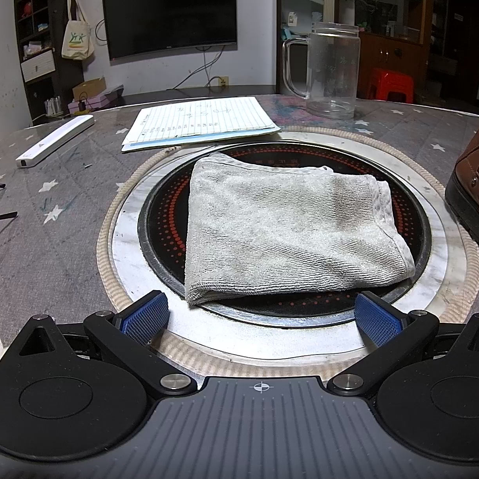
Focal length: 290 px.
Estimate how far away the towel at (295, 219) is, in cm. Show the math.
Real span ~ 13.9 cm
Edges: (187, 230), (392, 211)
Span in pixels = sqrt((392 - 187)**2 + (230 - 211)**2) = 206 px
Distance = focal length * real span / span in pixels = 290 * 13.9 / 206 = 19.6 cm
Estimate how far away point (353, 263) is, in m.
0.16
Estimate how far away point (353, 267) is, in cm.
15.6
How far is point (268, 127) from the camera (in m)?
0.34
